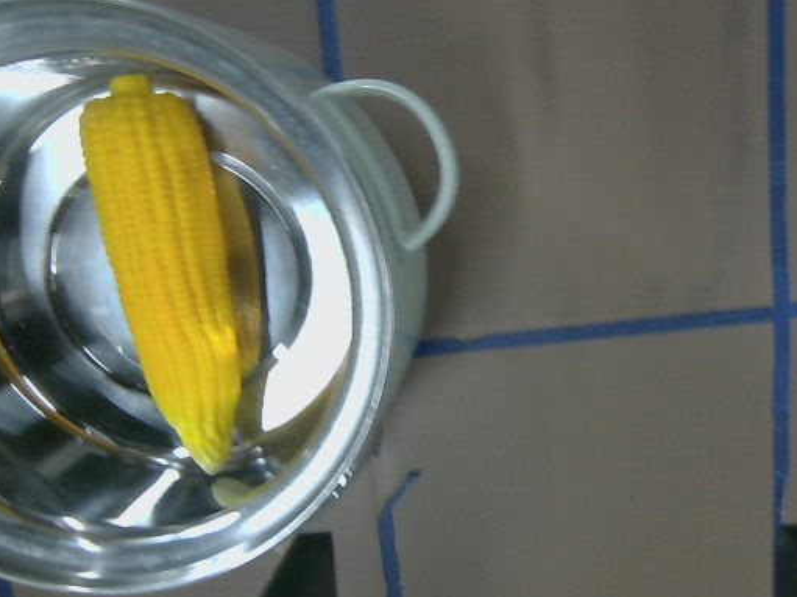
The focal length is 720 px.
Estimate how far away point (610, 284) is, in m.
0.416
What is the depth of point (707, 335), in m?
0.424
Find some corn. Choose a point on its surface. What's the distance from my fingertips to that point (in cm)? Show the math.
Where the fingertips would meet: pixel (551, 549), depth ≈ 16.0 cm
Corn: pixel (141, 136), depth ≈ 30.3 cm
Forward = object depth - fingertip depth = 30.3 - 16.0 = 14.3 cm
Right of the fingertips ≈ -16.3 cm
Down from the fingertips ≈ -12.0 cm
Total distance = sqrt(forward^2 + right^2 + down^2) = sqrt(14.3^2 + (-16.3)^2 + (-12.0)^2) = 24.8 cm
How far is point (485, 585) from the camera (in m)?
0.450
